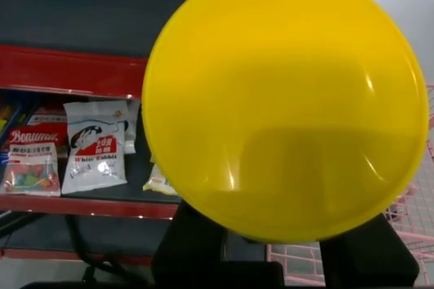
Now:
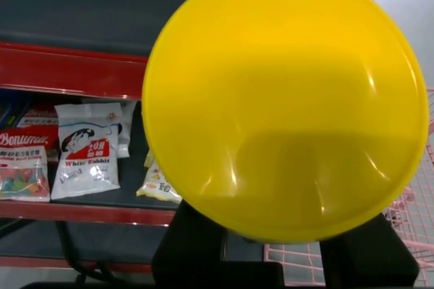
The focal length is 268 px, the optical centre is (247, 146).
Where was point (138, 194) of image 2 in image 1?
[144, 189]
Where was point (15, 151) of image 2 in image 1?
[26, 148]
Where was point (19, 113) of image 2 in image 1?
[29, 111]
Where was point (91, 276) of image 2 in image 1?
[100, 268]
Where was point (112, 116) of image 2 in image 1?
[118, 113]
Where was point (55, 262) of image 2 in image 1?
[65, 254]
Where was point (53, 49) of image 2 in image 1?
[69, 53]
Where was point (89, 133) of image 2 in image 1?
[97, 130]
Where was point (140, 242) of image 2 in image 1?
[147, 236]
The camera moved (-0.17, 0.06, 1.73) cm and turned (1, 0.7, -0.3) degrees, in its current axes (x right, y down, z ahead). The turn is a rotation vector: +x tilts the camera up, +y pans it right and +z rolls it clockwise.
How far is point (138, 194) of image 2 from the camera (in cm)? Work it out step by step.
Same point in image 1: (144, 189)
Lens distortion: small
Without the rotation = (144, 189) rotated by (-1, -0.7, 0.3) degrees = (140, 193)
Disparity in x = 140 - 138 = 2 px, too small to triangulate
Estimated depth: about 58.6 cm
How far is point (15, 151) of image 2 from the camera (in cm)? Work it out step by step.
Same point in image 1: (26, 148)
Lens distortion: small
Without the rotation = (26, 148) rotated by (-1, -0.7, 0.3) degrees = (20, 152)
Disparity in x = 20 - 15 = 5 px, too small to triangulate
Estimated depth: about 57.8 cm
